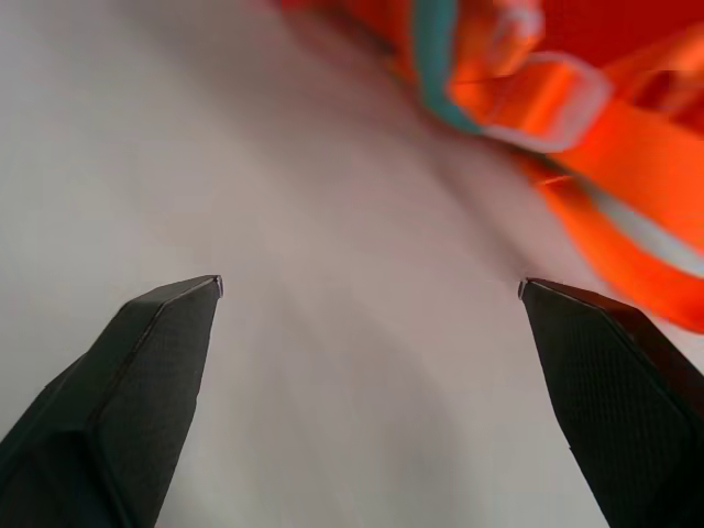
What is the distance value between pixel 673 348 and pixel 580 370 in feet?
0.052

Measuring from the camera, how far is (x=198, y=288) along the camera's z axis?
0.296 feet

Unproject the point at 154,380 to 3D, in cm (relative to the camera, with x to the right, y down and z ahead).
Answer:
(-3.1, 1.9, 6.9)

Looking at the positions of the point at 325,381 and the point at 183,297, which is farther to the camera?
the point at 325,381

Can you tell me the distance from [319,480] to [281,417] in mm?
20

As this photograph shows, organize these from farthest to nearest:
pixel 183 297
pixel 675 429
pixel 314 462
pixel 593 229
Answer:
pixel 593 229 > pixel 314 462 > pixel 183 297 > pixel 675 429

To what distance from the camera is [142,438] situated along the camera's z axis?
0.065 metres

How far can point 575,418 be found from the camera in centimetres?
7.7

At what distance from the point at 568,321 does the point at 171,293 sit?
2.99 inches

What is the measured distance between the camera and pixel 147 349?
67 millimetres

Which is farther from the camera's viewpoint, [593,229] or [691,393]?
[593,229]

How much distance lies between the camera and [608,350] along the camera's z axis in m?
0.069

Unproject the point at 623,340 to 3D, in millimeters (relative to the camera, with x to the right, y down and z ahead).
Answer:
(43, 12, 67)

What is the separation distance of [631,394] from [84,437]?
7.6 centimetres

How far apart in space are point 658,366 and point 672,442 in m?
0.010

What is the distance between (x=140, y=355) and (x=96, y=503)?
2.0cm

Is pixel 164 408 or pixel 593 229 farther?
pixel 593 229

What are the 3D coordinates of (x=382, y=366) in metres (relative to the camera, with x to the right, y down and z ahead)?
(0.012, 0.034, 0.143)

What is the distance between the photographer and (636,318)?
7.1cm

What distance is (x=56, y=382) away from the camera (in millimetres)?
61

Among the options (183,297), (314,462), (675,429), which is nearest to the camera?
(675,429)

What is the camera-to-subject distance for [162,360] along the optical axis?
72 millimetres

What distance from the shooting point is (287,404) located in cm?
12.8
